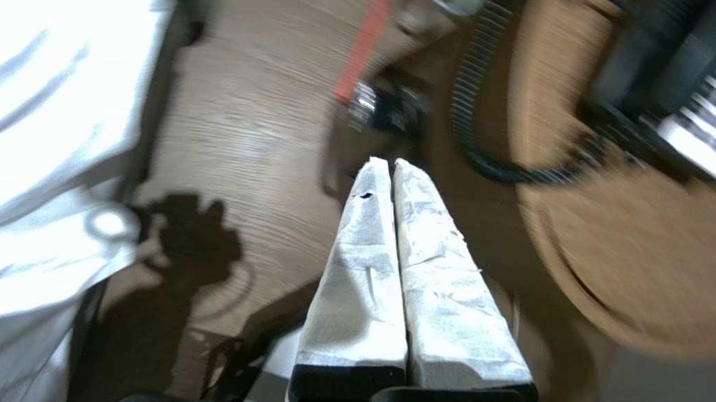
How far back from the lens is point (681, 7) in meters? 0.308
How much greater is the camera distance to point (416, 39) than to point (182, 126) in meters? 0.136
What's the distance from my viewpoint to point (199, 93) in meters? 0.818
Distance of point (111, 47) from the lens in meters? 0.295
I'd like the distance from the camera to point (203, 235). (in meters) 0.837
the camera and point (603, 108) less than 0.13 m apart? No
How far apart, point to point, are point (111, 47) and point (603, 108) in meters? 0.349
